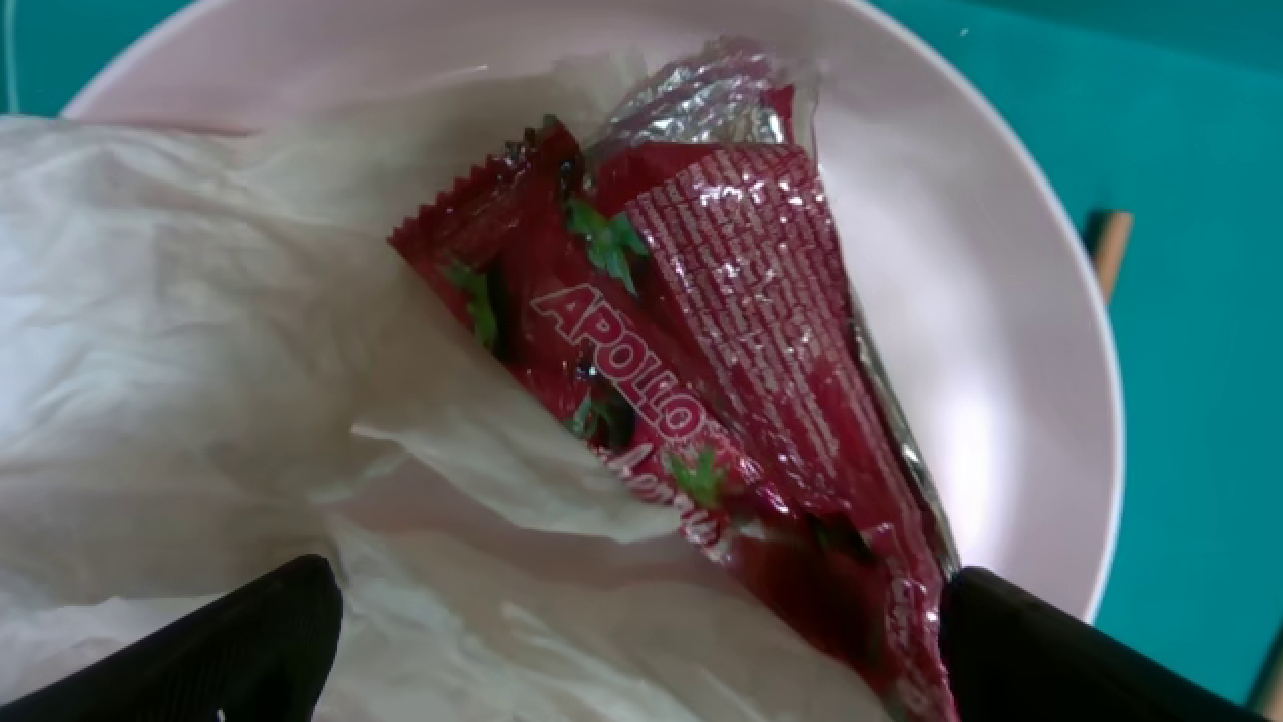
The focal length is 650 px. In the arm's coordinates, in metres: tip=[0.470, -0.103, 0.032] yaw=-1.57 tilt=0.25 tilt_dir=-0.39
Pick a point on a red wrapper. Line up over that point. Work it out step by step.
Red wrapper: at (648, 291)
Going straight down, the gripper lands at: (631, 549)
Gap right in the picture ~ 0.001 m
Gap up in the picture ~ 0.044 m
Picture right, in the arm's axes = (cos(yaw), sin(yaw)) = (cos(-1.57), sin(-1.57)) = (0.001, -1.000)
Picture up, in the arm's axes = (-sin(yaw), cos(yaw)) = (1.000, 0.001)
Move = gap right * picture right + gap up * picture up = 0.001 * (0.001, -1.000) + 0.044 * (1.000, 0.001) = (0.044, -0.001) m
New position = tip + move = (0.470, -0.103) + (0.044, -0.001) = (0.514, -0.104) m
Distance to move = sqrt(0.044**2 + (-0.001)**2) = 0.044 m
Lined up to begin with (within 0.02 m)? 0.044 >= 0.02, so no
